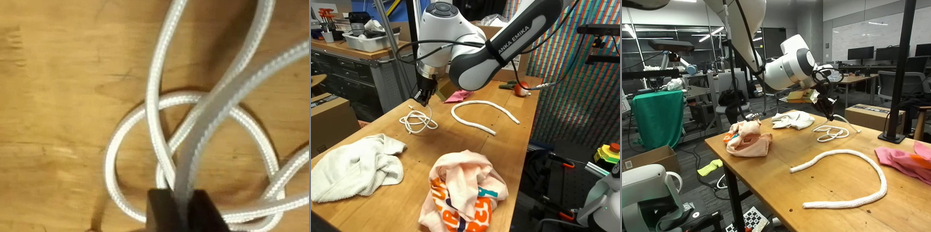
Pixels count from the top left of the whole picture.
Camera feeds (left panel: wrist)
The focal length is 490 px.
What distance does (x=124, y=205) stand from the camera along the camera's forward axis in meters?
0.283

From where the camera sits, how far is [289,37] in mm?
219

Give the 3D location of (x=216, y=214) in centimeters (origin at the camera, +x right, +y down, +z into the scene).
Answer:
(1.8, 3.0, 14.9)

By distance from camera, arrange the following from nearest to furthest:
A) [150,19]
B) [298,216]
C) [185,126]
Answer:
[150,19] → [185,126] → [298,216]

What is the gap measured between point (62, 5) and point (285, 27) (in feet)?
0.311

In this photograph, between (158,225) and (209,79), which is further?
(209,79)

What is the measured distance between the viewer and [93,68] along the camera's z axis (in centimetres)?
23.6

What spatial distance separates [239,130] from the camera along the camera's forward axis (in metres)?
0.252

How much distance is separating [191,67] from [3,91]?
0.097 m

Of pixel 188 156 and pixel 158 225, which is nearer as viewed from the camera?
pixel 158 225

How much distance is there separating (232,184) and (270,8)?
0.352 feet

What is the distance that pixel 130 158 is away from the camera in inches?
10.68

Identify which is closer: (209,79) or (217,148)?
(209,79)

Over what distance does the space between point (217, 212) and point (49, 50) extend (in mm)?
123

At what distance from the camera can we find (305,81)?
9.12 inches

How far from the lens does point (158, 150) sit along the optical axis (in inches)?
9.45

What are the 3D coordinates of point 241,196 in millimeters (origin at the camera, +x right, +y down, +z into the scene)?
(48, 46, 282)

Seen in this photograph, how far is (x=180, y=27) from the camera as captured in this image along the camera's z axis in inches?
8.65

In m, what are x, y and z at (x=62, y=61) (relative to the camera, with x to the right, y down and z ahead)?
(-0.044, -0.026, 0.235)

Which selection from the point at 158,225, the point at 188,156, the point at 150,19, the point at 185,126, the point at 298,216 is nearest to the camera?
the point at 158,225

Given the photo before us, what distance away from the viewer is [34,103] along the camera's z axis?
0.252 meters

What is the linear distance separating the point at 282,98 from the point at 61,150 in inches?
4.68

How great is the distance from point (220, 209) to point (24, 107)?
0.416 feet
